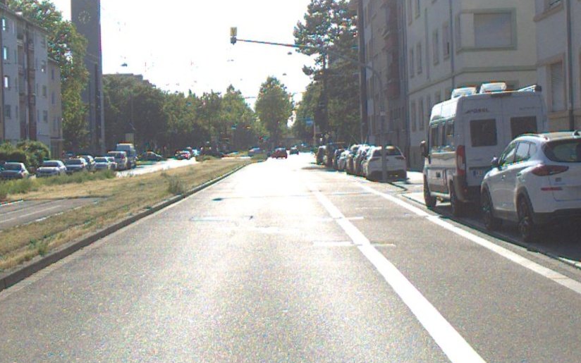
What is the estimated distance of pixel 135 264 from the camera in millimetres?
15291

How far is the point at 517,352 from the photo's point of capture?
873 cm

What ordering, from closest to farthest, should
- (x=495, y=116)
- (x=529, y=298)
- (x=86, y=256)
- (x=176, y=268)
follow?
(x=529, y=298)
(x=176, y=268)
(x=86, y=256)
(x=495, y=116)

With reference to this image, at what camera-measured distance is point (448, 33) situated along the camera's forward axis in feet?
186

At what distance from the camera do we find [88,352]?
8642mm

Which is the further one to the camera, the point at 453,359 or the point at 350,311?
the point at 350,311

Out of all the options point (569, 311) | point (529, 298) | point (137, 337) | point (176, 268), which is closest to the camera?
point (137, 337)

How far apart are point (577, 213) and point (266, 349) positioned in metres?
9.93

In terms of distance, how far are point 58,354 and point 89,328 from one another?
3.97ft

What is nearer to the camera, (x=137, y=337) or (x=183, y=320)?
(x=137, y=337)

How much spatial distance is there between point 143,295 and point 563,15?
79.3 ft

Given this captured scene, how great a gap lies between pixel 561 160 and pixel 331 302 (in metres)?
7.29

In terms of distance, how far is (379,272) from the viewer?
1434cm

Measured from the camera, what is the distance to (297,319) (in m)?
10.3

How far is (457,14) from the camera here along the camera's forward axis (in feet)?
173

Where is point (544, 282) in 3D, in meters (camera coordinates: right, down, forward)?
(2.93, 1.12, 13.25)

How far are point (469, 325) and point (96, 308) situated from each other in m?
3.54

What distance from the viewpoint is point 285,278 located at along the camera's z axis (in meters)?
13.6

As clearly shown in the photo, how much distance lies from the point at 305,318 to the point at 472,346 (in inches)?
78.3

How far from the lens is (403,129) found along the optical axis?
249 feet

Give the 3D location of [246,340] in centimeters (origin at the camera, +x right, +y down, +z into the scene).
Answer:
(-35, 121, 915)

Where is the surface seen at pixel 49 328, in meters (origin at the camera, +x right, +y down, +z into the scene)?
(-2.08, 1.21, 9.79)

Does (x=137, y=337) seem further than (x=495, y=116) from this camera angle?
No
